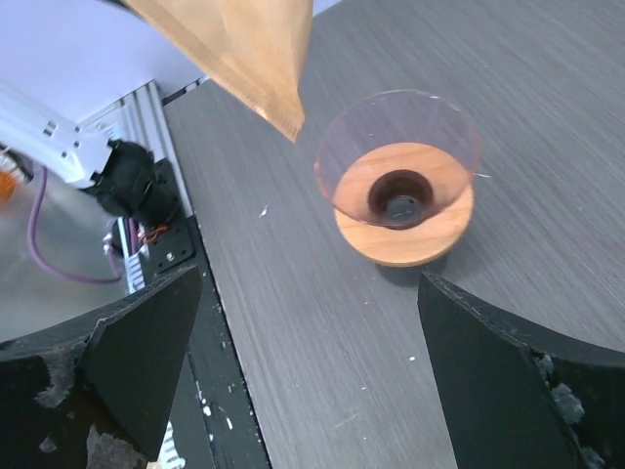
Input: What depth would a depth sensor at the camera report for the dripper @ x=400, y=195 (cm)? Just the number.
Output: 35.3
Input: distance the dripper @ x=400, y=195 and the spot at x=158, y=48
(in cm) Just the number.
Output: 58.3
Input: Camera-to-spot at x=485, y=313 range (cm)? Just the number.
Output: 9.9
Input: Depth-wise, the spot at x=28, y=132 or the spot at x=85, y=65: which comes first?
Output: spot at x=28, y=132
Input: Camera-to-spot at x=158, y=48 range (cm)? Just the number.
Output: 69.3
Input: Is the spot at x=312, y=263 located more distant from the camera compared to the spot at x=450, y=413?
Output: yes
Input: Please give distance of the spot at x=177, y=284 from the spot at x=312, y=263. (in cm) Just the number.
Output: 36.8
